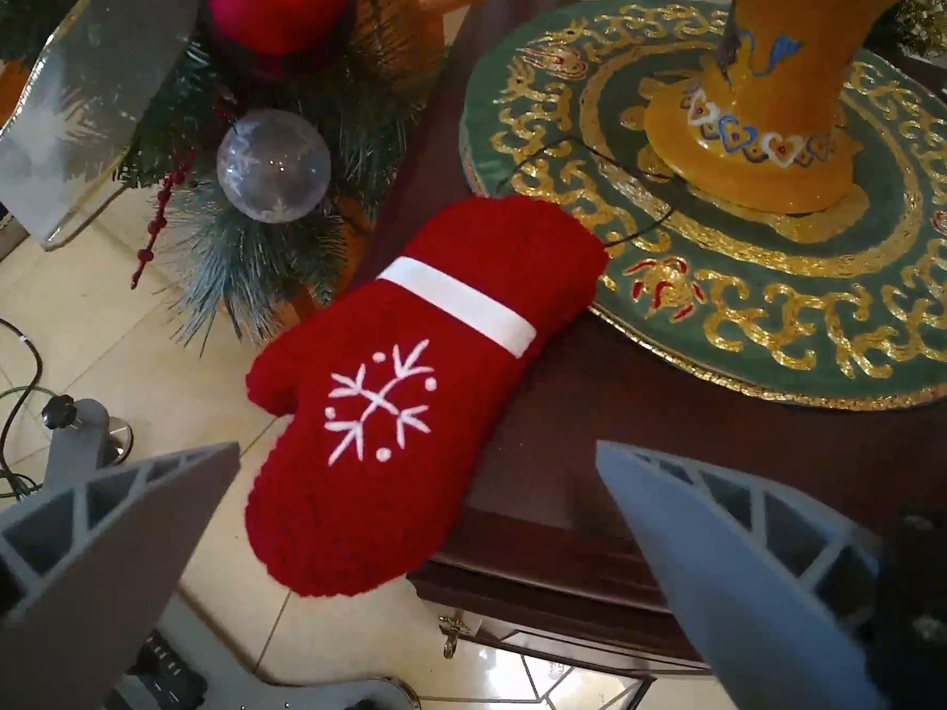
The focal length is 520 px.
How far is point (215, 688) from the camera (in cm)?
59.7
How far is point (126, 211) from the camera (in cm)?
113.5
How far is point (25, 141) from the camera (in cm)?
25.1
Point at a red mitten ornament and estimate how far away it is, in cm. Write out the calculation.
Location: (396, 378)
Endpoints: (272, 576), (505, 199)
Size in pixels = sqrt((505 - 272)**2 + (576 - 199)**2) = 443 px
True size ~ 12.3 cm
Distance from the camera = focal length * true size / size in pixels = 520 * 12.3 / 443 = 14.4 cm
